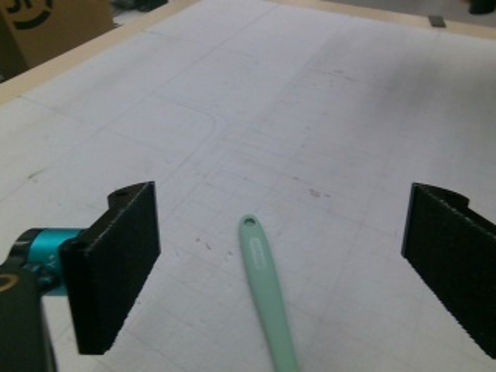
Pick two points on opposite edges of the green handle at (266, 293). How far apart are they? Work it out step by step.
Physical size: about 1.6 cm
Edge pixels: (253, 297), (279, 291)
Size in pixels = sqrt((279 - 253)^2 + (297 - 291)^2) = 27 px
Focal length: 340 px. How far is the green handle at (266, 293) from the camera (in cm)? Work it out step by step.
Depth = focal length * physical size / size in pixels = 340 * 1.6 / 27 = 20.1 cm
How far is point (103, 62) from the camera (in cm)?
42.5
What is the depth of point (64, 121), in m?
0.334
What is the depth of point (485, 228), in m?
0.073
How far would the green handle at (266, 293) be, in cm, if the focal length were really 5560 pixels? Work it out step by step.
Depth = focal length * physical size / size in pixels = 5560 * 1.6 / 27 = 329.5 cm
